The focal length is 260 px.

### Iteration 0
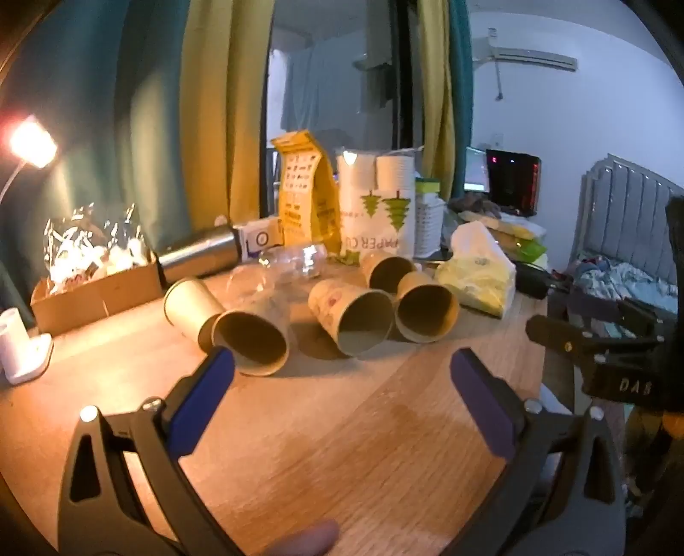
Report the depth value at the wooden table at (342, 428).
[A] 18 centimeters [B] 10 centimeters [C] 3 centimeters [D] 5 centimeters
A


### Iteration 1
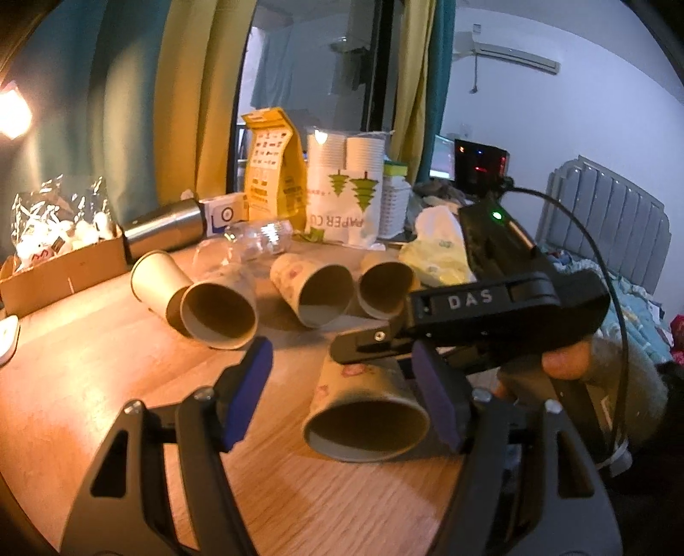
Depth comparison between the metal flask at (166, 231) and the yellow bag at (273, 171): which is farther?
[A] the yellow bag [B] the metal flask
A

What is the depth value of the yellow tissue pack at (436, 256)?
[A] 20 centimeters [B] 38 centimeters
B

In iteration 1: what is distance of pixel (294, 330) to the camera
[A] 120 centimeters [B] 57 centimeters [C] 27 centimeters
C

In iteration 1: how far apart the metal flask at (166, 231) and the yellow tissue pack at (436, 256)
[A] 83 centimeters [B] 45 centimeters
B

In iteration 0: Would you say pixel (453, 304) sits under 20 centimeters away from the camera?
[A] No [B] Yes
A

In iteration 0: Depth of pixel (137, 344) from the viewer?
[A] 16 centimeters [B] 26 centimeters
B

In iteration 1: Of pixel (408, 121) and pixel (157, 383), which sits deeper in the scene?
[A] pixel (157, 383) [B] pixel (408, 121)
B

